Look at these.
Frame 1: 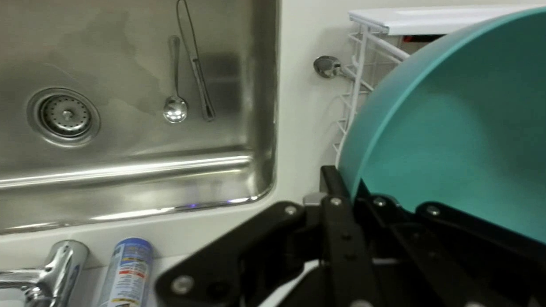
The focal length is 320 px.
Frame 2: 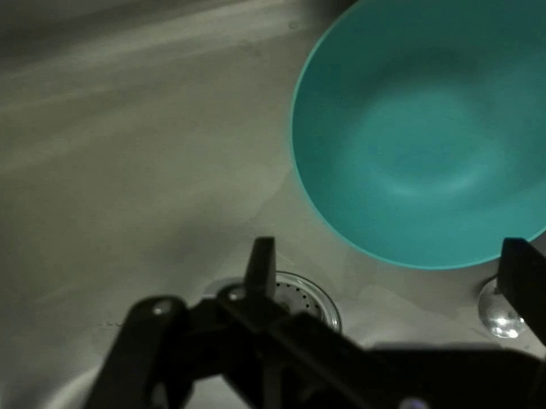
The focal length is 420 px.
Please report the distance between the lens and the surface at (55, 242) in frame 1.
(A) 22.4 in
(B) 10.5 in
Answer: A
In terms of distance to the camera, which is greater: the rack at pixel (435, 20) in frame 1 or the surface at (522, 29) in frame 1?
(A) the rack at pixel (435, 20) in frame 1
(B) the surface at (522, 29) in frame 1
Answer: A
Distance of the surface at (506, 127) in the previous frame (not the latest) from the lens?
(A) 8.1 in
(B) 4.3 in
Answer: A
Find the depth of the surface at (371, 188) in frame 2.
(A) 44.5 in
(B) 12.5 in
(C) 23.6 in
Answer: B
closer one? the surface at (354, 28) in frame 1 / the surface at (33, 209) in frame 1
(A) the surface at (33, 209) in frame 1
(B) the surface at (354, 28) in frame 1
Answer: B
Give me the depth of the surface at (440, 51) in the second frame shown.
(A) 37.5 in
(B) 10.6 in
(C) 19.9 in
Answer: B
